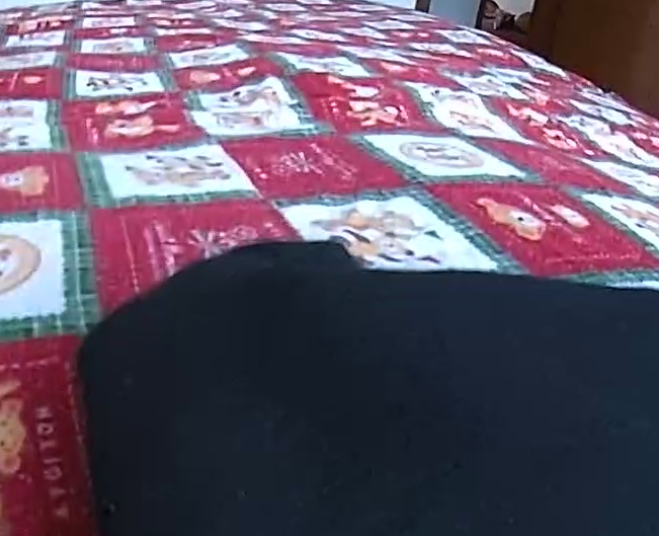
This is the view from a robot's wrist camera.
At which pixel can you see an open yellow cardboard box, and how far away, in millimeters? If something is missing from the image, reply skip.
skip
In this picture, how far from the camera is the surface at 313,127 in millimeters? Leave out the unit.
416
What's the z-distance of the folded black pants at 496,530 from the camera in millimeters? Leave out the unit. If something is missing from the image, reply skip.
112
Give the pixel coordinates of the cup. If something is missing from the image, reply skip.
skip
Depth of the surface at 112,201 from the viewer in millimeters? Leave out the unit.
271
